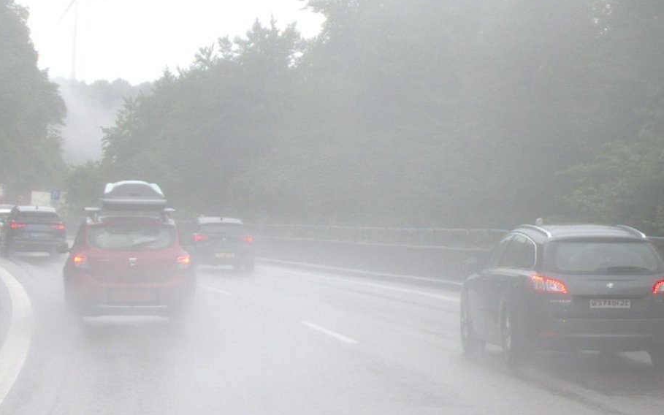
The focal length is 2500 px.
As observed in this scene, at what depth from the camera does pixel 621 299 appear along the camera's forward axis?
78.0 feet

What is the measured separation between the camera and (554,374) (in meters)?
24.1

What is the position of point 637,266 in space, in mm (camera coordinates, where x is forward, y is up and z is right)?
(24046, -562, 2930)

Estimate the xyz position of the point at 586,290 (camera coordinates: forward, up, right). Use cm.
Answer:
(2404, -79, 244)

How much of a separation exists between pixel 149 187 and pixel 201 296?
155 centimetres

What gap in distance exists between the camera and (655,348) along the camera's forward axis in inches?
953

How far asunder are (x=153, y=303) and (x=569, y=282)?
919 centimetres

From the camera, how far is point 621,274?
23962 millimetres

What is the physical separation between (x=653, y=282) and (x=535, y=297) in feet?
3.77

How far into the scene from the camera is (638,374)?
24.0 m

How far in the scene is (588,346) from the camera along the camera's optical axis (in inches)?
945

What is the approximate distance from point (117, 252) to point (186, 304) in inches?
43.5

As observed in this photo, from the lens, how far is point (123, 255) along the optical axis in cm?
3200

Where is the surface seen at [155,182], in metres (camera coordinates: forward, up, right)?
(32.28, 0.33, -2.27)

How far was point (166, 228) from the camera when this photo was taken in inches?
1271

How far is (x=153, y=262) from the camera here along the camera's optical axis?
32062 millimetres
